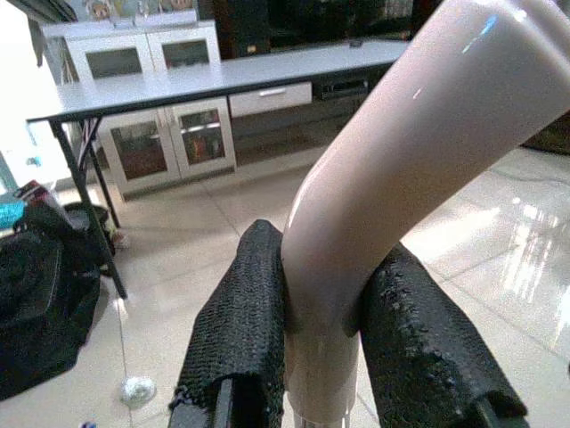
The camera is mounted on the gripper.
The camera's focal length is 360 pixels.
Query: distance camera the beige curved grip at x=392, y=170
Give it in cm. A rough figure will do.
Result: Estimated at 6 cm.
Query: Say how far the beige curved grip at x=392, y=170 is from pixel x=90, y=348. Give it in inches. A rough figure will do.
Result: The distance is about 50 in.
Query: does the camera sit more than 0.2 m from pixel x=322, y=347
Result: Nope.
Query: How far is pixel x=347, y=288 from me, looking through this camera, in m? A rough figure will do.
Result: Estimated at 0.07 m.
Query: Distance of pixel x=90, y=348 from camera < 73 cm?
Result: Nope.
